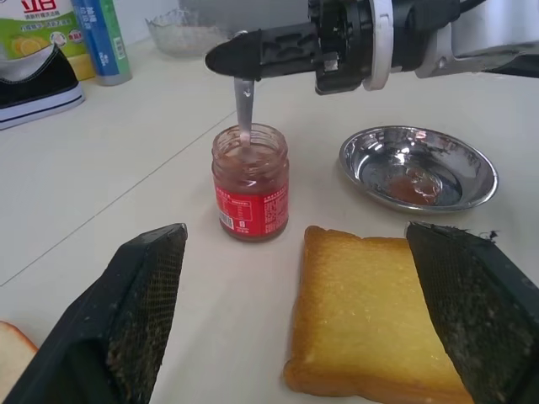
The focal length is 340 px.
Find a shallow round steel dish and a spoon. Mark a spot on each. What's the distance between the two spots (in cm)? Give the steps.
Shallow round steel dish: pixel (418, 164), depth ≈ 33.1 cm
Spoon: pixel (243, 108), depth ≈ 23.3 cm
Offset across the image ≈ 16.8 cm
Depth offset = 33.1 - 23.3 = 9.8 cm
Total distance = sqrt(offset across the image^2 + depth offset^2) = sqrt(16.8^2 + 9.8^2) = 19.4 cm
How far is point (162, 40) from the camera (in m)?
0.626
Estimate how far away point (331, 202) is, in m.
0.301
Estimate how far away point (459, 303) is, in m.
0.074
